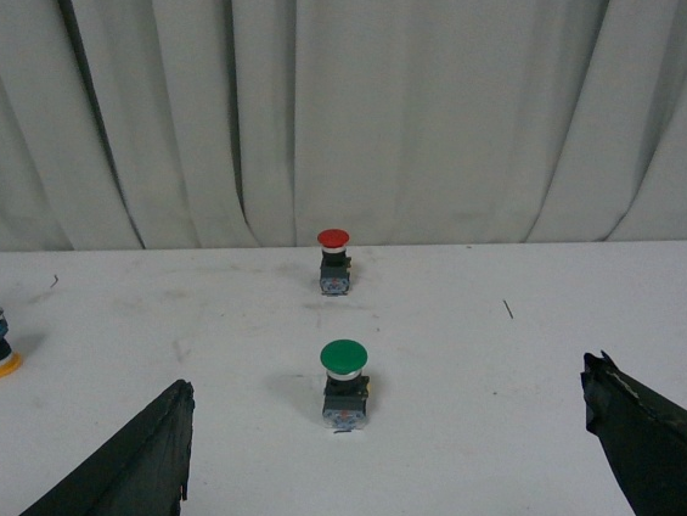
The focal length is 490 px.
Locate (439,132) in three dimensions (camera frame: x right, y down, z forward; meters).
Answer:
(0.118, -0.155, 0.606)

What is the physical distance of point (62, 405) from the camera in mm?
447

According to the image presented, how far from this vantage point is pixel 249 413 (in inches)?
17.09

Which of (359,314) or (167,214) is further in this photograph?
(167,214)

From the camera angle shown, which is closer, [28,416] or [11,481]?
[11,481]

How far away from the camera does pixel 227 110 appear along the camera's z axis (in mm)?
586

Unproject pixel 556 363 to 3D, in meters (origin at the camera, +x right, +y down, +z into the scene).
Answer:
(0.214, 0.106, 0.486)

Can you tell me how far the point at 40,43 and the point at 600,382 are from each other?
0.65 meters

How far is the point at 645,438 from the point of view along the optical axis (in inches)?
3.34

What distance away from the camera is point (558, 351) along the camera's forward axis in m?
0.50

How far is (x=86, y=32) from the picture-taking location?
1.739 feet

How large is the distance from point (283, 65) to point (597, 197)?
442 mm

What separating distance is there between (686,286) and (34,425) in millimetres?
737

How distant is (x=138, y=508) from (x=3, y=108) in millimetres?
695

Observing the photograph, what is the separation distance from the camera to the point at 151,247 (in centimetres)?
71.0

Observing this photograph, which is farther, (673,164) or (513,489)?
(673,164)

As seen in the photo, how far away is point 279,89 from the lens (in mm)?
572

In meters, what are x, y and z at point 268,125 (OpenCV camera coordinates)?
(-0.092, -0.161, 0.593)

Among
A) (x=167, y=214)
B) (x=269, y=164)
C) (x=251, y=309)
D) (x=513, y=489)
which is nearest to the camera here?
(x=513, y=489)

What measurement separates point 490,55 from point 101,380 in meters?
0.55

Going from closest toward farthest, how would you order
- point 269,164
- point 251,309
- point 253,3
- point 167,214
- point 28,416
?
point 28,416 → point 253,3 → point 251,309 → point 269,164 → point 167,214

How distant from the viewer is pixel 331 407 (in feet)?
1.30

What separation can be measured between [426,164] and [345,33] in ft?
0.62
